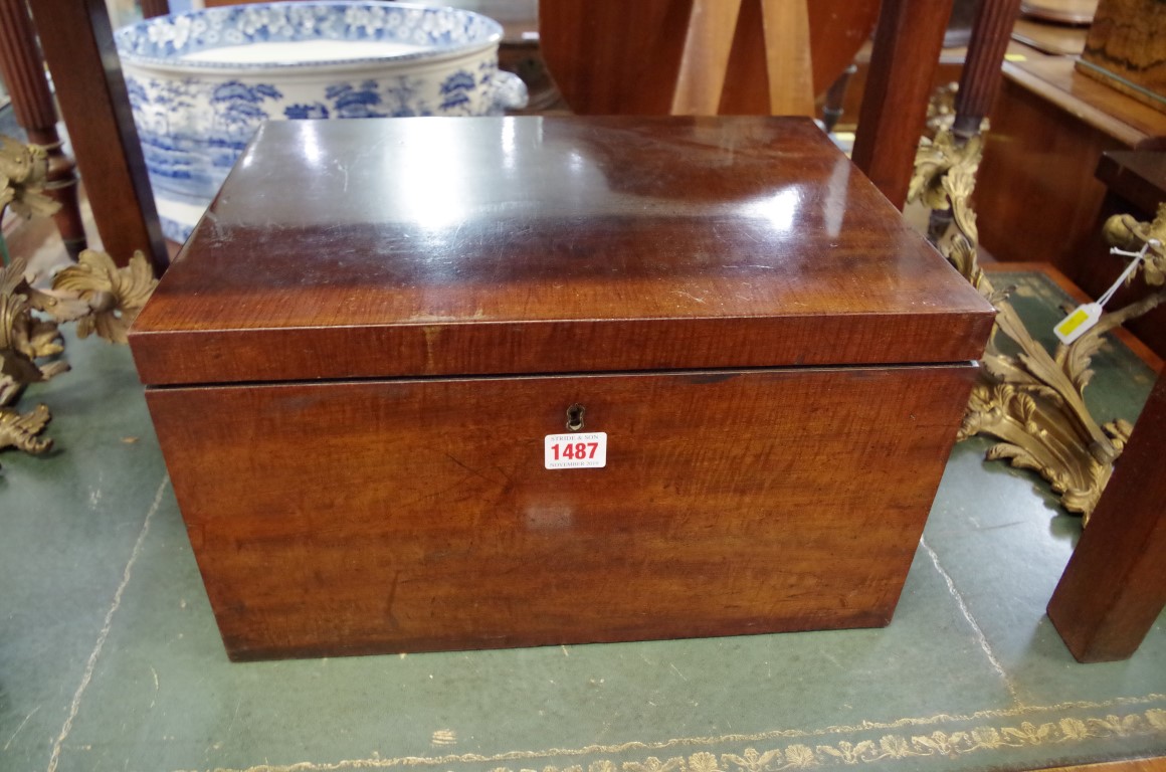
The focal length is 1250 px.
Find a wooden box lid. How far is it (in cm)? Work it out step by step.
Pixel: (551, 256)
Edges: (166, 274), (935, 256)
Size in the image = √((935 - 166)² + (274 - 256)²) = 769 px
True size ≈ 41.3 cm
Distance = focal length · true size / size in the image = 1250 · 41.3 / 769 = 67.1 cm
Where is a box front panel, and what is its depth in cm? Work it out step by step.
Pixel: (562, 536)
Edges: (189, 524), (935, 483)
Size in the image = √((935 - 189)² + (524 - 483)²) = 747 px
True size ≈ 40.7 cm
Distance = focal length · true size / size in the image = 1250 · 40.7 / 747 = 68.1 cm
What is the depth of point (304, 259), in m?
0.661
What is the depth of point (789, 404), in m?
0.654
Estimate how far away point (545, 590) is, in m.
0.718
